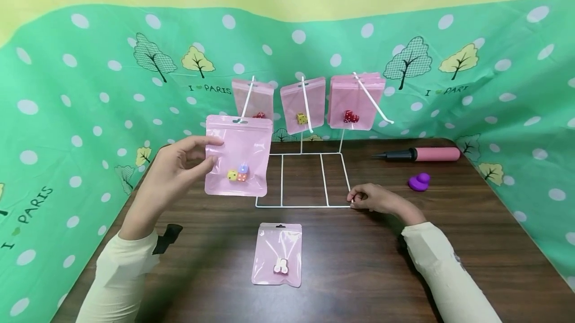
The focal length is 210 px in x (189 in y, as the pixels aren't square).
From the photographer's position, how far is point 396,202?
1.397 ft

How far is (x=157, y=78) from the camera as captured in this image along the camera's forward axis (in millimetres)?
546

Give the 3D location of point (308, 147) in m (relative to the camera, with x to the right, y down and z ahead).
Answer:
(0.095, -0.057, 0.710)

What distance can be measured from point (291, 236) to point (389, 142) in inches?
18.64

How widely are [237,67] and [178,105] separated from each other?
0.241 meters

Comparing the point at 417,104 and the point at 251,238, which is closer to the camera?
the point at 251,238

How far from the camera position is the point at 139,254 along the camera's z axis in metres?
0.283

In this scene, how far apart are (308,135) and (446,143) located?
0.440m

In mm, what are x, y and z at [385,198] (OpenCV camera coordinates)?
(221, 85, 438)

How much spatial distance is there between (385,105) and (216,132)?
0.466 metres

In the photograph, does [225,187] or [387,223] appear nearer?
[225,187]

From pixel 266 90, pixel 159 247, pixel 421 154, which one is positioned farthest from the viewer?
pixel 421 154

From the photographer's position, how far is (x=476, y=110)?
552mm

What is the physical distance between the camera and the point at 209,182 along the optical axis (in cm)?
35.0

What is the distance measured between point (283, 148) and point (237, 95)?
0.277 meters

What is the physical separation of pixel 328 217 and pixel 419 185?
10.23 inches

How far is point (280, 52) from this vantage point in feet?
1.495

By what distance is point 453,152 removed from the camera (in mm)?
587

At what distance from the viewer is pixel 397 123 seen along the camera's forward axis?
599mm

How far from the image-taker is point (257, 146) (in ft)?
1.152

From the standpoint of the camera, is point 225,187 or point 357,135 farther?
point 357,135

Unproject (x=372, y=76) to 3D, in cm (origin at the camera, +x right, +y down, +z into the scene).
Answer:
(19.8, -20.4, 44.8)

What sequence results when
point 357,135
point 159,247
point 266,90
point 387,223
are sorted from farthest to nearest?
point 357,135 → point 387,223 → point 266,90 → point 159,247
